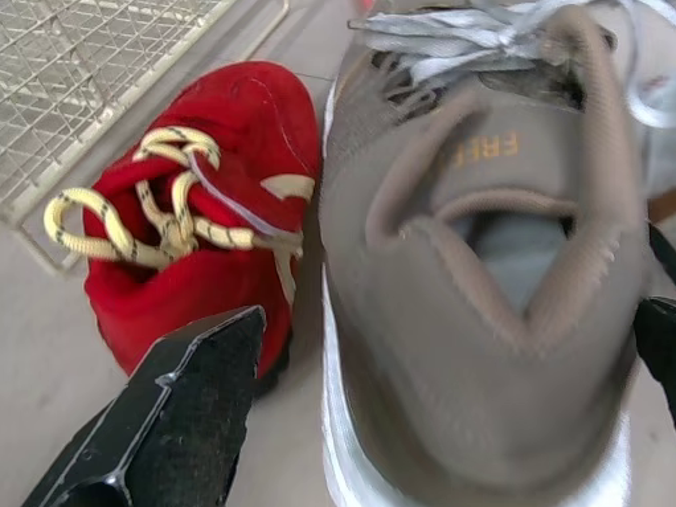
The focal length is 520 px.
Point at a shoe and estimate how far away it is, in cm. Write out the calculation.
Position in the image: (192, 221)
Edge pixels: (48, 205), (300, 227)
Apparent size = sqrt((300 - 48)**2 + (227 - 205)**2) = 253 px
Actual size ~ 7.2 cm
Distance = focal length * actual size / apparent size = 520 * 7.2 / 253 = 14.8 cm
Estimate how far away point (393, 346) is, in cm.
8.4
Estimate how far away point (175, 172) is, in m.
0.158
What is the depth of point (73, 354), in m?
0.185
